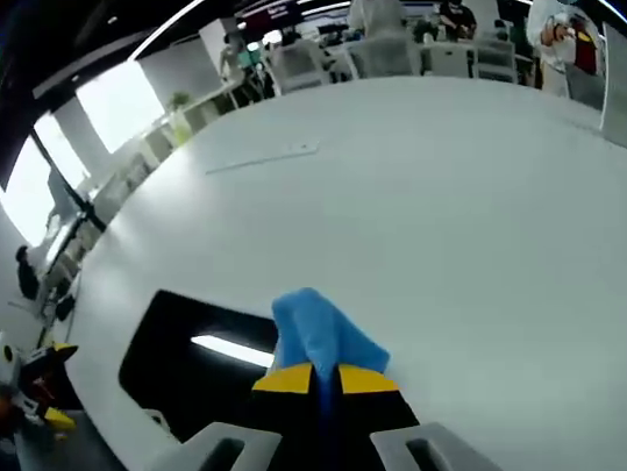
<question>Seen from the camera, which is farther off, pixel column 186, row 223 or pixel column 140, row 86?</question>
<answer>pixel column 140, row 86</answer>
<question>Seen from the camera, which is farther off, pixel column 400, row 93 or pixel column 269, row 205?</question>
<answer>pixel column 400, row 93</answer>
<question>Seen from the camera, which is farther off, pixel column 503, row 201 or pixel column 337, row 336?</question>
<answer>pixel column 503, row 201</answer>
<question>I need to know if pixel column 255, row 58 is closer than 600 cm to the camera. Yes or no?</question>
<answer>Yes.</answer>
